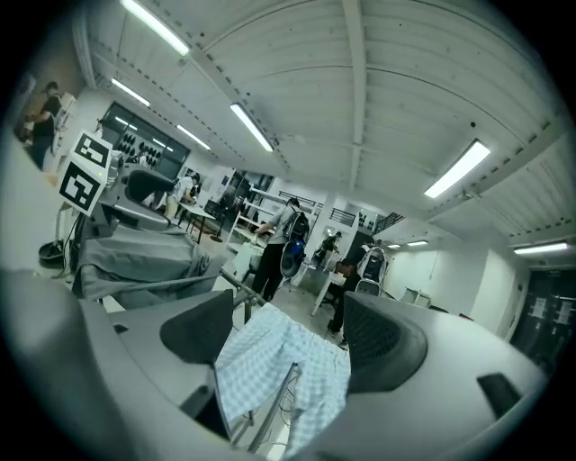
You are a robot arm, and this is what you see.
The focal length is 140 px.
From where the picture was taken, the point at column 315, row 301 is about 2.788 m away.
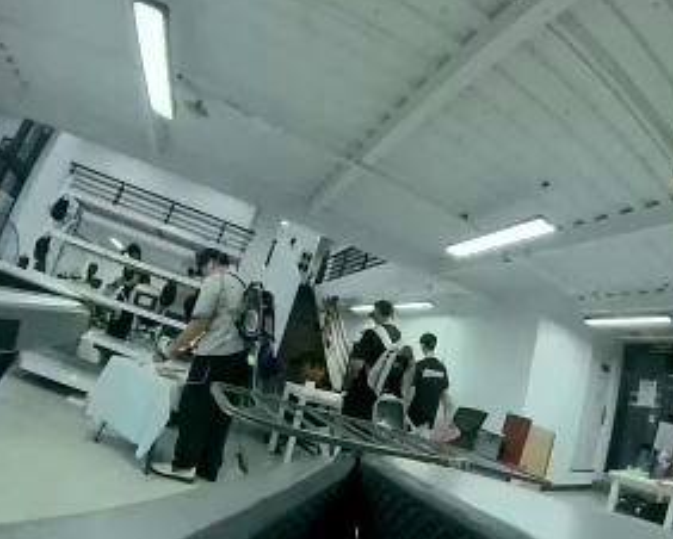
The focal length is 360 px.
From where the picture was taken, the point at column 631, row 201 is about 2.413 m away.
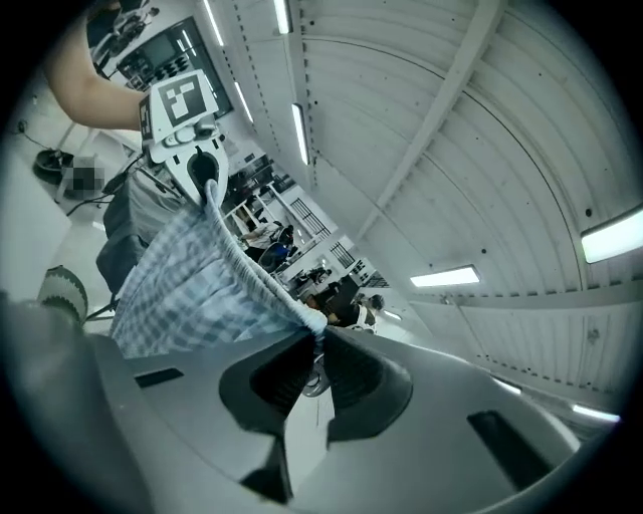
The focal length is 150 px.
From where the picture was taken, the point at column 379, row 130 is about 1.416 m away.
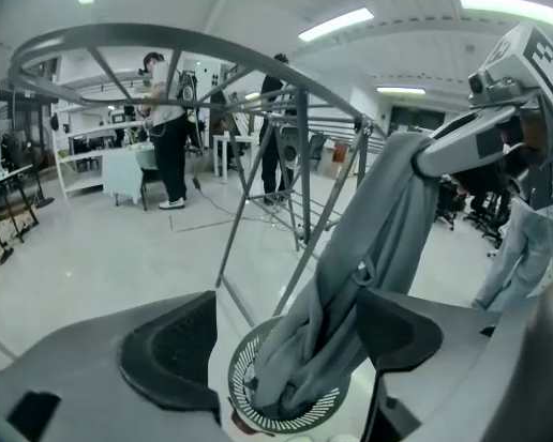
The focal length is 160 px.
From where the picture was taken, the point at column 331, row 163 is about 3.765 m away.
